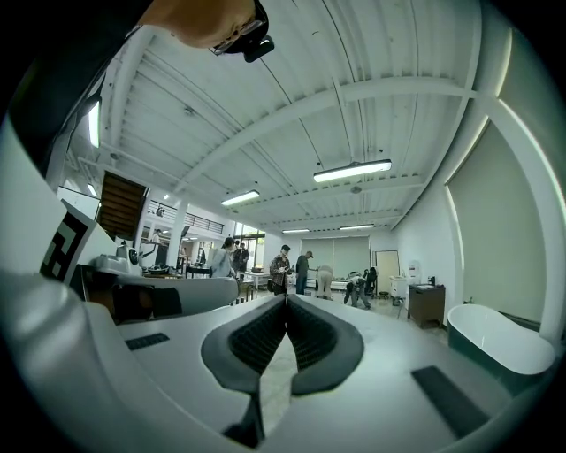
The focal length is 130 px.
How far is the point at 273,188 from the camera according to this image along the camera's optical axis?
10.129 ft

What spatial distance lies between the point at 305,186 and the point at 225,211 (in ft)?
9.12

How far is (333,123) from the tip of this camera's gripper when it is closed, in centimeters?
202.5

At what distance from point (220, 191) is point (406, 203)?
5.21 meters

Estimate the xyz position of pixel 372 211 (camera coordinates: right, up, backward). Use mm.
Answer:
(2783, 572, -3841)

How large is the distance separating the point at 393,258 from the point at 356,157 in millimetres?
4278

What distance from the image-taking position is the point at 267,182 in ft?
9.42

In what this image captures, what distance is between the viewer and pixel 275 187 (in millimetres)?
3038

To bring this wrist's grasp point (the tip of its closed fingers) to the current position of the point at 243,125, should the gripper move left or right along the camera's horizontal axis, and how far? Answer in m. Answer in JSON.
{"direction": "left", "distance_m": 0.575}

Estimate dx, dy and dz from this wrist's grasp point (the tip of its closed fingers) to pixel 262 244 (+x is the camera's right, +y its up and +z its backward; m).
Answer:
(-0.923, -0.567, -5.049)

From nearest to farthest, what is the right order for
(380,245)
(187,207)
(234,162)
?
1. (234,162)
2. (187,207)
3. (380,245)

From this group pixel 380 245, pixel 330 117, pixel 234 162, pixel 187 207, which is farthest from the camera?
pixel 380 245

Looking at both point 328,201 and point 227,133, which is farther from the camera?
point 328,201

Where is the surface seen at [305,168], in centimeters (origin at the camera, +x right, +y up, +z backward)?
(36.3, 112.0, -234.7)

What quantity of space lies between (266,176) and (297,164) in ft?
2.40

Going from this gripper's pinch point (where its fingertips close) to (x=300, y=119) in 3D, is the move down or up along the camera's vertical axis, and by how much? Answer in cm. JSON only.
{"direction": "up", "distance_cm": 143.9}

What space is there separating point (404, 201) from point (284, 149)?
11.720 ft

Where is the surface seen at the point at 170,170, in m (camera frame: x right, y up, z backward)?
(-2.616, 1.323, -2.320)

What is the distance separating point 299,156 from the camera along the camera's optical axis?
205.6 centimetres

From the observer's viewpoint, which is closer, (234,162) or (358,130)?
(358,130)

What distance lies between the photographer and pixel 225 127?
1538 mm

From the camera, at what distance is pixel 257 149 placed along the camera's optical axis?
194.3cm

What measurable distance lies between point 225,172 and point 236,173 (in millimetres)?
250

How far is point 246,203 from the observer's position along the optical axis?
4021mm

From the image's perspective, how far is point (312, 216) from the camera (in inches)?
185.23

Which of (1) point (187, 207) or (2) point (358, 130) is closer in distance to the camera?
(2) point (358, 130)

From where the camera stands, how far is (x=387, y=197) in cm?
298.2
